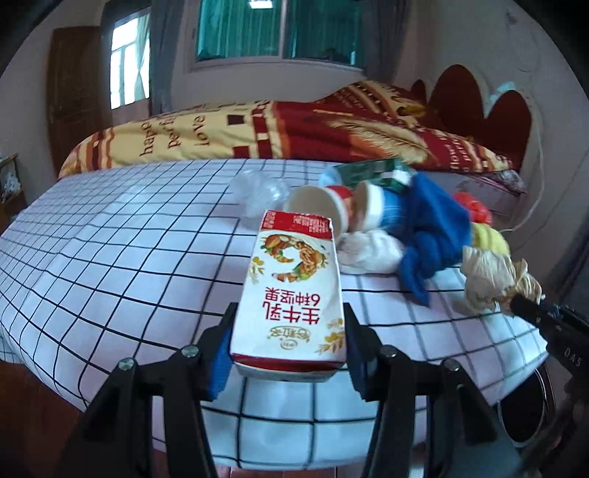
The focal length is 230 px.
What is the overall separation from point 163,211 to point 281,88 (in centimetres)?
181.3

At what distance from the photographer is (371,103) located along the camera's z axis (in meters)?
1.140

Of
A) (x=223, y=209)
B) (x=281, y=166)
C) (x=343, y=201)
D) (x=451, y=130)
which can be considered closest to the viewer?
(x=343, y=201)

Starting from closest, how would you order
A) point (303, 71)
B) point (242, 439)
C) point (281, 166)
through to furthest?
point (242, 439), point (281, 166), point (303, 71)

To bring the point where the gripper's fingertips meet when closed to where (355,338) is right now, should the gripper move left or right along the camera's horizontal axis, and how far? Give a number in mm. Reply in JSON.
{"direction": "right", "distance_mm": 28}

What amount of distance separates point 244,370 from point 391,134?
0.660m

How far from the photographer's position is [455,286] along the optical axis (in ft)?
0.653

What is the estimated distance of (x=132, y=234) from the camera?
0.252 m

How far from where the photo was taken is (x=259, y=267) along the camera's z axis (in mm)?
119

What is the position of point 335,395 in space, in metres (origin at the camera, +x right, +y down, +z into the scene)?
(0.030, 0.095, 0.123)

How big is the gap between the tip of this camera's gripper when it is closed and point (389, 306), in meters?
0.105

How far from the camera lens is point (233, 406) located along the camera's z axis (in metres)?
0.113

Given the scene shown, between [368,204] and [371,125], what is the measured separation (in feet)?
1.581

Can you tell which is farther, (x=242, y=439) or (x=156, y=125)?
(x=156, y=125)

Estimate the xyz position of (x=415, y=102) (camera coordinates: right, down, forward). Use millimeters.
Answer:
(815, -957, 1042)

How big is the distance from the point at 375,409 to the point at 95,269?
0.310 metres

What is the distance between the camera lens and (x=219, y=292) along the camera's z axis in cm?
19.1

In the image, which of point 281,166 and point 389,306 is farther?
point 281,166

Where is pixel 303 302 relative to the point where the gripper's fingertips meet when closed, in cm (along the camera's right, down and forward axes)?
(0.8, -1.0, -2.4)

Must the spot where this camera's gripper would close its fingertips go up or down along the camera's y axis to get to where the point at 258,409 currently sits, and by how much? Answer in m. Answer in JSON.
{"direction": "down", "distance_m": 0.064}

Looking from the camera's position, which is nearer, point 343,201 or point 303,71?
point 343,201

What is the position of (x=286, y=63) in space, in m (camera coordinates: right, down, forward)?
(-0.019, -1.591, 1.420)

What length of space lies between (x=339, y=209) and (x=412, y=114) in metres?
1.339

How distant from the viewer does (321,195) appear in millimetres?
208

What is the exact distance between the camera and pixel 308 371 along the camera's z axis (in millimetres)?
91

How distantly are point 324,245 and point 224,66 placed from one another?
212.4 centimetres

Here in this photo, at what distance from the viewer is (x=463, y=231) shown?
0.174 meters
